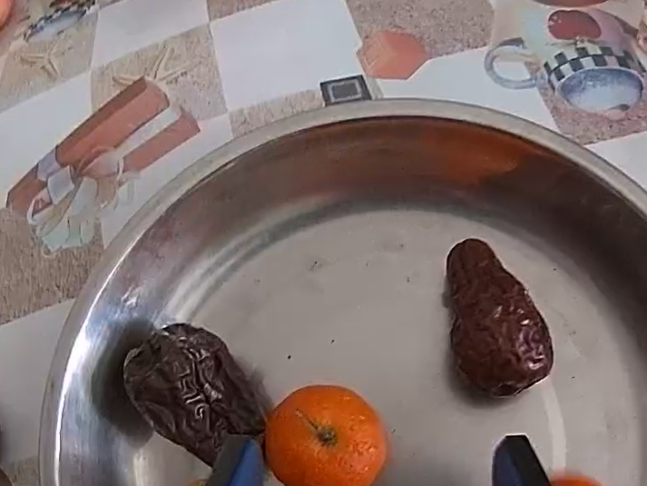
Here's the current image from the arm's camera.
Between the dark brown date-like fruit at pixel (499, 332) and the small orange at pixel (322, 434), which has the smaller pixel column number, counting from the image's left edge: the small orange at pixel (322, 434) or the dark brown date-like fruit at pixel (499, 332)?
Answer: the small orange
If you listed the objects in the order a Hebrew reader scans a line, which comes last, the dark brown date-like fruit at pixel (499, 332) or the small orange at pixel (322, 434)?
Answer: the small orange
